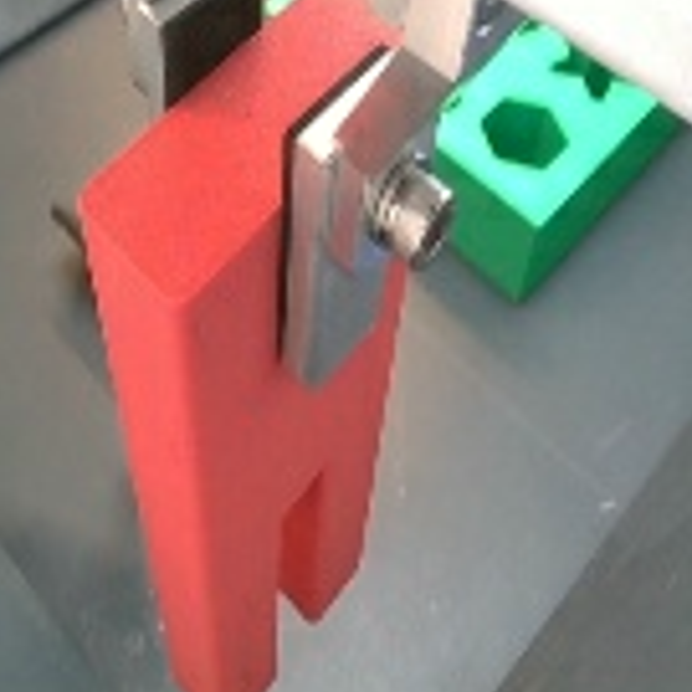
Of the surface at [140, 330] and the surface at [33, 166], is the latter farther from the camera? -> Yes
By what amount is the surface at [586, 115] deeper than the surface at [366, 561] (meters)? -> I'd say 0.109 m.
Between the surface at [253, 289] and the surface at [38, 258], how much farther out is the latter (meters)? -> Around 0.379 m, I think.
Estimate how far from the lens the surface at [407, 356] is. (Unit: meters) -> Its depth is about 0.488 m.
Next, the distance between the surface at [253, 289] and the surface at [366, 561]. (Unit: meters) -> I get 0.306 m.
Please compute the straight-line distance between the surface at [33, 166] and the surface at [586, 115]. (Unit: meters) -> 0.367 m
